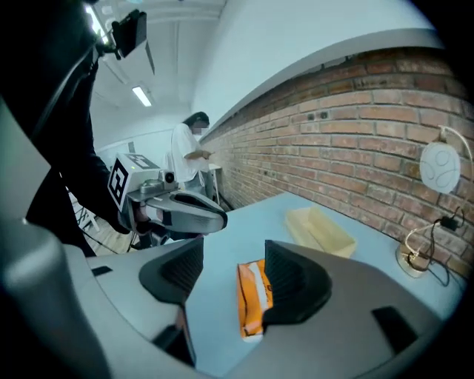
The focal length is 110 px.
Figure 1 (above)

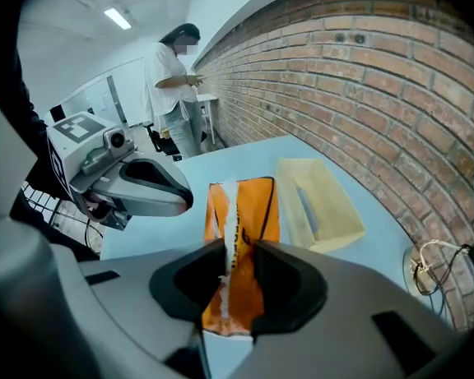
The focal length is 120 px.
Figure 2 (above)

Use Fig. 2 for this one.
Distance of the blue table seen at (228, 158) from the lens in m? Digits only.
0.451

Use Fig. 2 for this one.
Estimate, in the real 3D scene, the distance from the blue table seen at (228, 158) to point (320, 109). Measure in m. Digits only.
0.416

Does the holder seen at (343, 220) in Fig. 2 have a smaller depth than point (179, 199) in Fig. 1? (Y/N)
N

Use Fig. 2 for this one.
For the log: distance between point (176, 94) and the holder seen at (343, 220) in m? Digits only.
1.059

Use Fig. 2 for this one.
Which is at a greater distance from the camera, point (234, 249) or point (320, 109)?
point (320, 109)

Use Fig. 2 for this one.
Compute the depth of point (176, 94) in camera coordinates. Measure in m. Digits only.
0.666

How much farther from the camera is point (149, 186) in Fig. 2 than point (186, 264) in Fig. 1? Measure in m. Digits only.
0.053

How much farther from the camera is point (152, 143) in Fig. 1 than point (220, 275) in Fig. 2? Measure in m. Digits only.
3.501

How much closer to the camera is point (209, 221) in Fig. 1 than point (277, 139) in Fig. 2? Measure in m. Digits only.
0.404

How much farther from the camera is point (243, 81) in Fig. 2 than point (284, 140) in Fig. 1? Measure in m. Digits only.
0.140

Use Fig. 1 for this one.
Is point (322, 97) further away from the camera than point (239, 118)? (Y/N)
N

